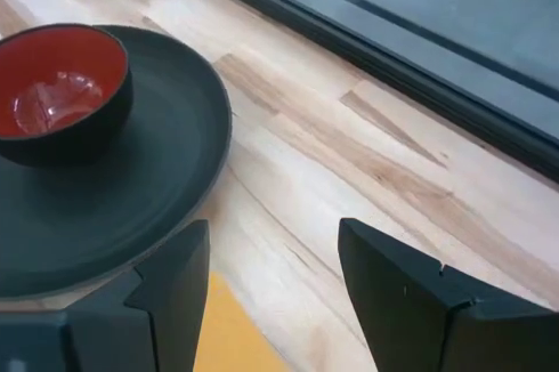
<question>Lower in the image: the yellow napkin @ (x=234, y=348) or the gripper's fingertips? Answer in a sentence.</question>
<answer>The yellow napkin @ (x=234, y=348) is lower in the image.</answer>
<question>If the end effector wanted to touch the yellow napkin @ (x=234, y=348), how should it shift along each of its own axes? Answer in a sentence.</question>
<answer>The move is 1.4 cm to the left, 10.7 cm down and 5.8 cm forward.</answer>
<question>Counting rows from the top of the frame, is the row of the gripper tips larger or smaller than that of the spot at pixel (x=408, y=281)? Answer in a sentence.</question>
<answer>The row number is smaller for the gripper tips.</answer>
